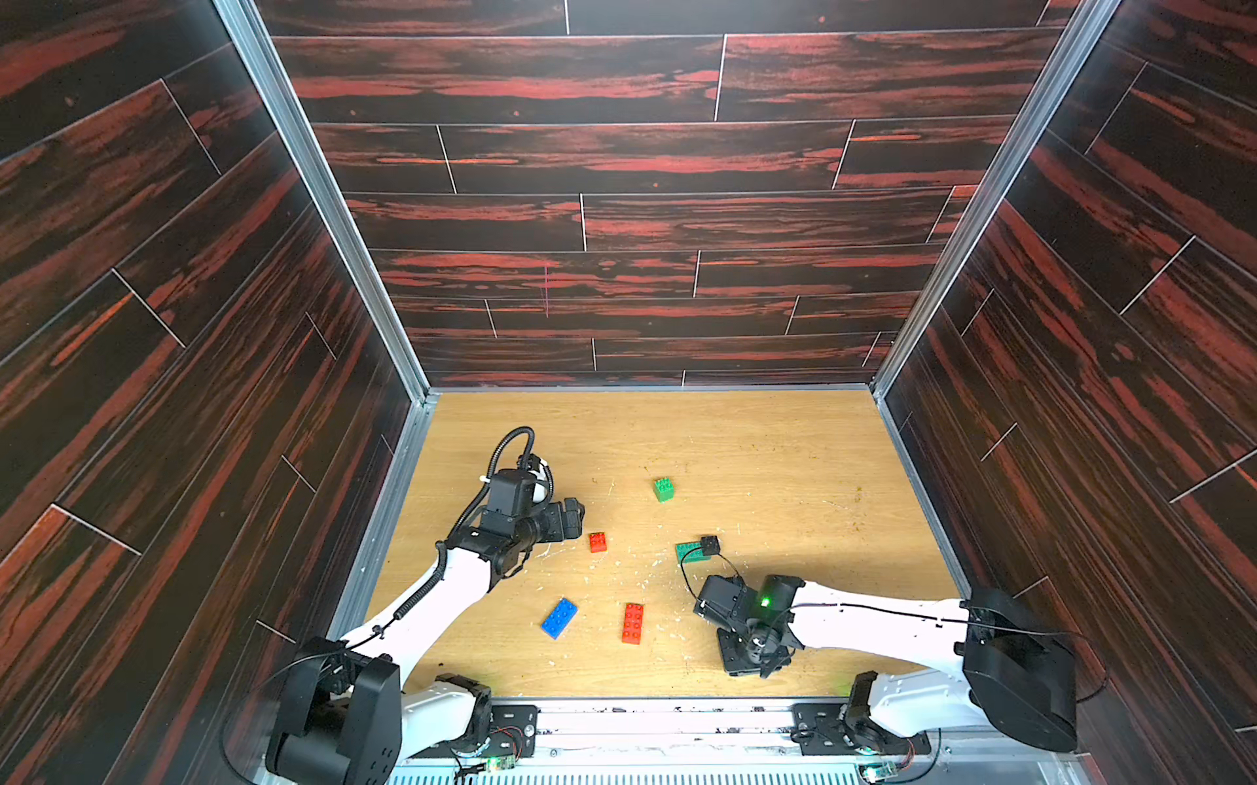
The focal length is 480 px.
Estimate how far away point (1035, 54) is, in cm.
72.0
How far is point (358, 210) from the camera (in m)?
0.903
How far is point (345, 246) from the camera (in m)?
0.926
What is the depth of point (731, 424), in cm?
116.4
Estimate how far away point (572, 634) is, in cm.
84.7
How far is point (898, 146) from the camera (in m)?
0.808
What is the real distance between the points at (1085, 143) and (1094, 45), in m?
0.140
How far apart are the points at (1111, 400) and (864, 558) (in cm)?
44.9
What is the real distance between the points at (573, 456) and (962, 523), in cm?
81.3
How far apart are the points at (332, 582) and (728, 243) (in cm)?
100.0
